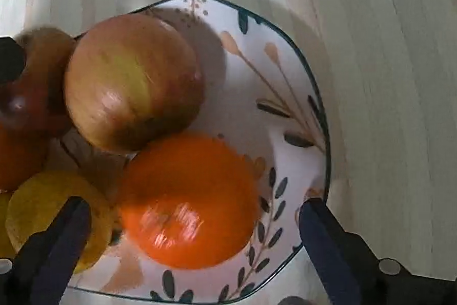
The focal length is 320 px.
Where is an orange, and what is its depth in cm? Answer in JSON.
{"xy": [185, 197], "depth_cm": 11.6}
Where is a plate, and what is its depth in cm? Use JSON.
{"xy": [262, 105], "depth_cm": 15.1}
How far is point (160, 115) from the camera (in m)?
0.13
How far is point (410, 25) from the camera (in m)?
0.13
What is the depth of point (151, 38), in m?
0.12
